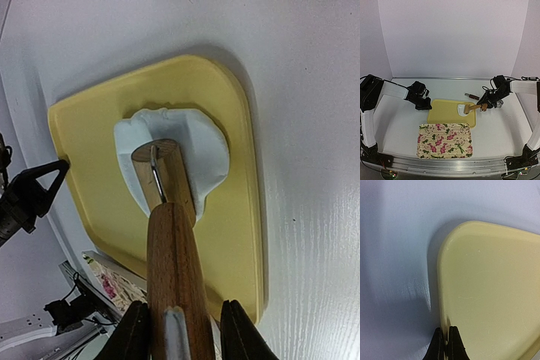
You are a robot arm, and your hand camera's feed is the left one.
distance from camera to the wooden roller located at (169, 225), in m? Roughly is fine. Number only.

0.12

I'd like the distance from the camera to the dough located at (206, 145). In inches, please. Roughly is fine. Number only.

6

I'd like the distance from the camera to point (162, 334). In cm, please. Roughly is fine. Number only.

7

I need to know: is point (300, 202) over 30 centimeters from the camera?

no

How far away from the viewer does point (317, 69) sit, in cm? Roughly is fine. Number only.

10

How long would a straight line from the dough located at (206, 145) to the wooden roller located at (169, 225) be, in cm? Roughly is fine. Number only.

5

